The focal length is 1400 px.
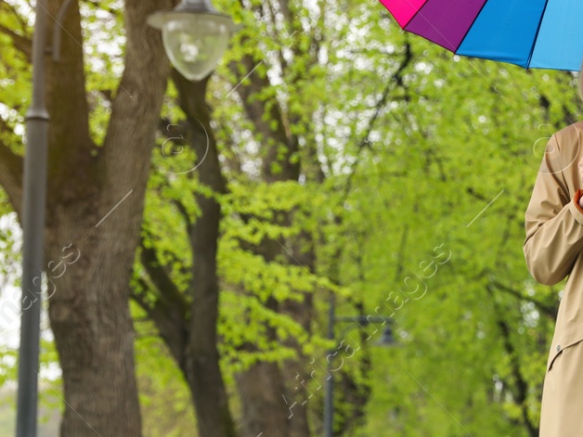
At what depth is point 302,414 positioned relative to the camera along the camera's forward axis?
27.1 metres

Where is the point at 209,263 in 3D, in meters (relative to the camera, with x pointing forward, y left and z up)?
(17.47, 1.01, -0.57)

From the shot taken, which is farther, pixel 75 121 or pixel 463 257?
pixel 463 257

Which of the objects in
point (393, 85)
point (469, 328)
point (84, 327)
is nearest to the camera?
point (84, 327)

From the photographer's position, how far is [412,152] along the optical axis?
22144 millimetres

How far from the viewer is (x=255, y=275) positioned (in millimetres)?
20363

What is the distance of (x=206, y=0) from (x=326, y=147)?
14.5 metres

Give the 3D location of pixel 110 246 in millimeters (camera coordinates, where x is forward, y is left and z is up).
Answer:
(13019, 1655, -261)

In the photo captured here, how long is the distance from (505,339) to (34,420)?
2505 cm

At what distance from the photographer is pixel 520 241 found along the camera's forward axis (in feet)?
84.1

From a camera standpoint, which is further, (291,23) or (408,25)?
(291,23)

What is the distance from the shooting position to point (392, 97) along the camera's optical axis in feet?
66.2

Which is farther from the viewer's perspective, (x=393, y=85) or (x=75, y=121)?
(x=393, y=85)

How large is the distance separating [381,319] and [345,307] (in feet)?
36.9

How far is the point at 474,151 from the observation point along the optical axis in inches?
837

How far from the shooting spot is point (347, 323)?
32.3m

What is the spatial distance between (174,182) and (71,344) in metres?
5.07

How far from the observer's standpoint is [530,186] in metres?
21.2

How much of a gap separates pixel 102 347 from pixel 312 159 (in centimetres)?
1237

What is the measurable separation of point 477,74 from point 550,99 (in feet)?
3.77

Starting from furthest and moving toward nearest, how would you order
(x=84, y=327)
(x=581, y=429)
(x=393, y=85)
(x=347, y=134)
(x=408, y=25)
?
(x=347, y=134), (x=393, y=85), (x=84, y=327), (x=408, y=25), (x=581, y=429)

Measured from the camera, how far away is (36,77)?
1121 centimetres

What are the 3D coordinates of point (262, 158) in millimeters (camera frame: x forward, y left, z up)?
(24432, 498, 1031)
